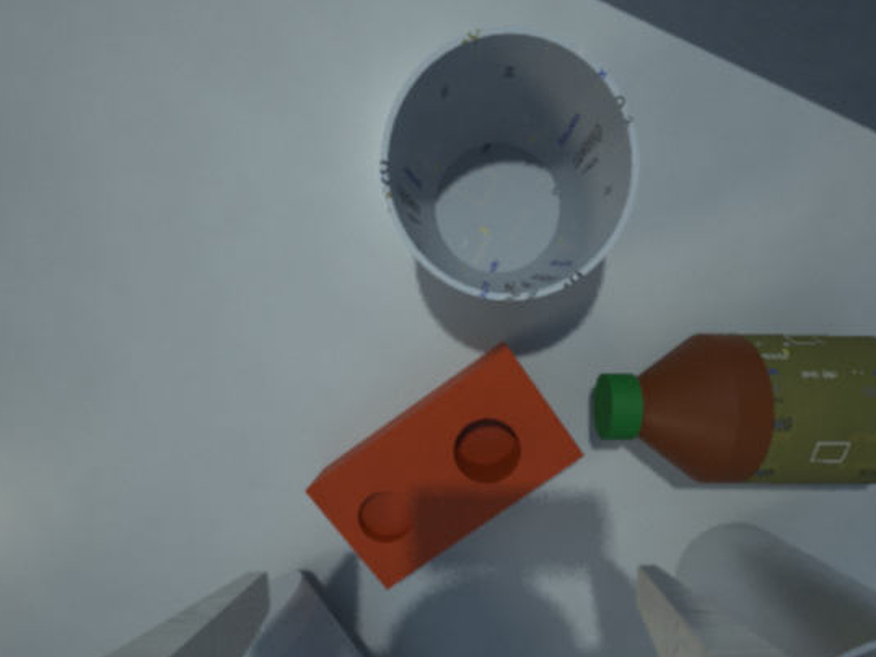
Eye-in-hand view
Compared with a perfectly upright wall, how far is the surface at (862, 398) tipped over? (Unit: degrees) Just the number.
70
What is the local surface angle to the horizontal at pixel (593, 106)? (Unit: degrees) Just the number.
87
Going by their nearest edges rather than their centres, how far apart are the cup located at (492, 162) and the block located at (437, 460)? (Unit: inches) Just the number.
1
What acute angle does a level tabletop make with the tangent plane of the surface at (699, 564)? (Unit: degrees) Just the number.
82
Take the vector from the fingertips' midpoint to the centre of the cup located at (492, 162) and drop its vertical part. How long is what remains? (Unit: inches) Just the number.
5
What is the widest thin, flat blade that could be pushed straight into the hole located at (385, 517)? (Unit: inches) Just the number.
1
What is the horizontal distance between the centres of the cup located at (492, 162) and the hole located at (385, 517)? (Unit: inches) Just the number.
6
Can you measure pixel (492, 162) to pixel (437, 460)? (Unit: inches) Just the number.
6
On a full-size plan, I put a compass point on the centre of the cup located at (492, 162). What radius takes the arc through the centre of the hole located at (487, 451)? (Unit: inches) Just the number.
4
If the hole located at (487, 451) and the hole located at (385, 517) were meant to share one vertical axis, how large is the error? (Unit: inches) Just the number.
2
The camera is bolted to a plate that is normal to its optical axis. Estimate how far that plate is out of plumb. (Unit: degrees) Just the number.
85
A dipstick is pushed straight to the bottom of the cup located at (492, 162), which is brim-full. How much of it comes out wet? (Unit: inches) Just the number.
3
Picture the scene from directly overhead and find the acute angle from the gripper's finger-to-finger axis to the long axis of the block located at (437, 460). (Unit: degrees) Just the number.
34
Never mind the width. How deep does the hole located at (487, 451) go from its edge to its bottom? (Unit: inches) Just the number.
1
